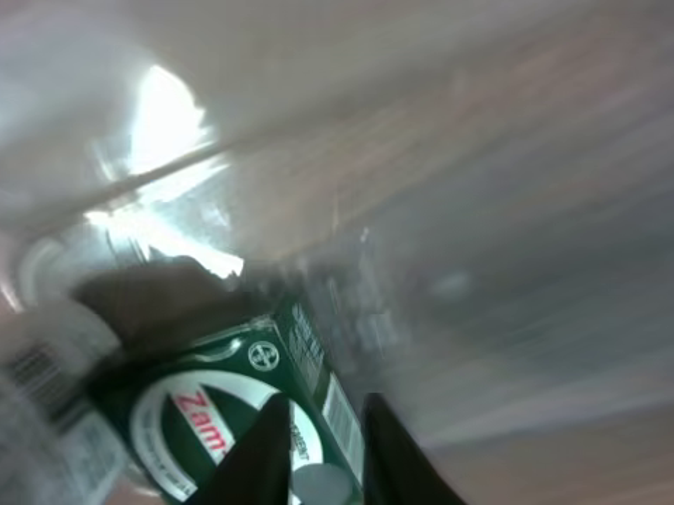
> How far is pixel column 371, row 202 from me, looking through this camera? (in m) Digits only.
0.131
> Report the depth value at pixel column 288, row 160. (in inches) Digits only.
5.1
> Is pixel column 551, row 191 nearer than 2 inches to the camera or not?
No
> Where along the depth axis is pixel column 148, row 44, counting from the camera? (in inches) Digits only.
5.0
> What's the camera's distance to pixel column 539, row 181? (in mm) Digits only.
122
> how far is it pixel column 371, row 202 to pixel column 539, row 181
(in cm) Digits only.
4.6
